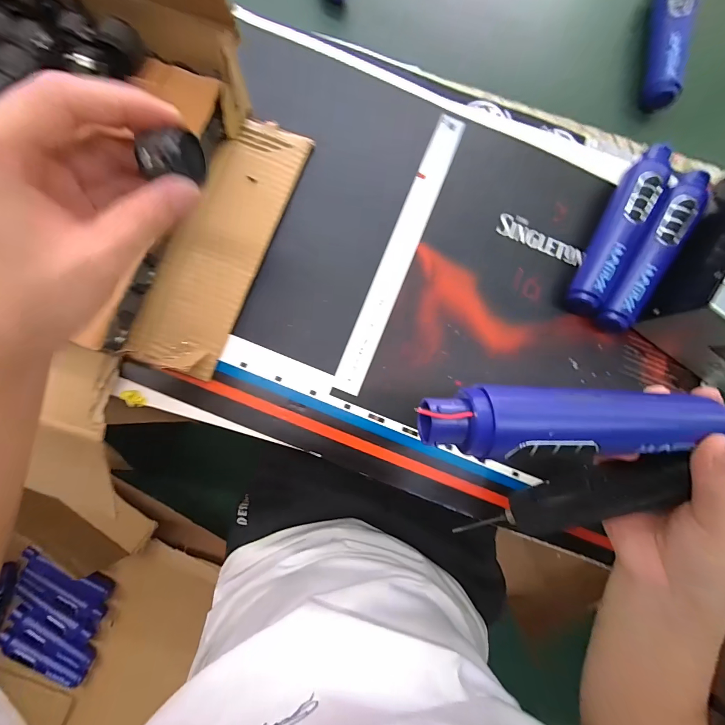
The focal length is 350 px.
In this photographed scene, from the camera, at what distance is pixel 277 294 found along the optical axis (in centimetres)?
31.7

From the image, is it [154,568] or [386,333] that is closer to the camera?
[386,333]

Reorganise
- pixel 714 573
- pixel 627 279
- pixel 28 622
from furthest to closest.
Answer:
pixel 28 622
pixel 627 279
pixel 714 573

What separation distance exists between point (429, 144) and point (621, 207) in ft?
0.617

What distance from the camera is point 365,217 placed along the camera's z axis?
1.096ft

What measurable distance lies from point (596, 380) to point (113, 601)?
896 millimetres

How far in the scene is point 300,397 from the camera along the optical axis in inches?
12.07

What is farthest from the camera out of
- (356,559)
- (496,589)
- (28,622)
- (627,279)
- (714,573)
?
(28,622)

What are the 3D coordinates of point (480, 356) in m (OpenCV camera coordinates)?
(0.110, -0.006, 0.322)

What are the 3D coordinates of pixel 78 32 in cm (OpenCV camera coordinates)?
(-21.7, -25.2, 26.6)

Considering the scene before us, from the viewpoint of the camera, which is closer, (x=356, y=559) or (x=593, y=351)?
(x=593, y=351)

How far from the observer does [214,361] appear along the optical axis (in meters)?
0.300

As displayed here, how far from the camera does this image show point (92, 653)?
65.8 centimetres

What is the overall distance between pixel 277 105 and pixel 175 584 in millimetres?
862

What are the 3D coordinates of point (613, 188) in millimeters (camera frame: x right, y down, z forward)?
(246, -171, 340)

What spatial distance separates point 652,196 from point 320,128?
1.031ft

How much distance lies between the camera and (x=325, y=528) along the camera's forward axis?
43.7 cm

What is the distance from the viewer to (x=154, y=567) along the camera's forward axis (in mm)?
703

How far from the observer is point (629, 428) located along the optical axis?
0.629ft

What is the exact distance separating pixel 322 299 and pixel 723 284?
0.314 metres

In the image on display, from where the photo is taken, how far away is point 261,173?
1.045 ft

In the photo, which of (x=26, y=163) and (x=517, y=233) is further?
(x=517, y=233)

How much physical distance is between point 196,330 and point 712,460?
0.354 meters
